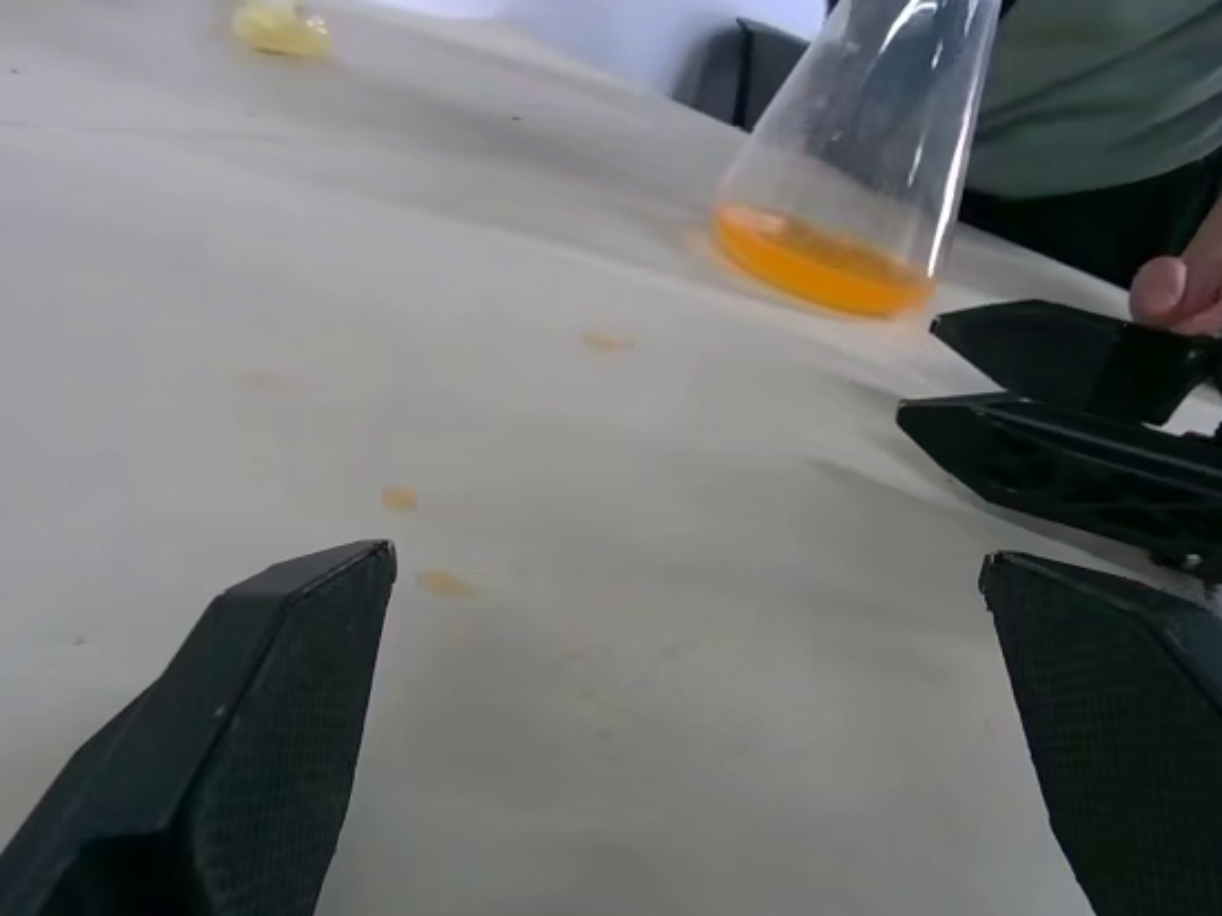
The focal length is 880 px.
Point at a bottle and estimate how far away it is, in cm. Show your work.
Pixel: (839, 196)
Endpoints: (763, 114), (966, 160)
Size in pixels = sqrt((966 - 763)^2 + (160 - 114)^2) = 208 px
Actual size ≈ 7.9 cm
Distance from the camera = focal length * actual size / size in pixels = 880 * 7.9 / 208 = 33.4 cm
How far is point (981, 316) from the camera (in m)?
0.26
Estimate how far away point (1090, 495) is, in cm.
19.0
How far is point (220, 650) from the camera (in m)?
0.07
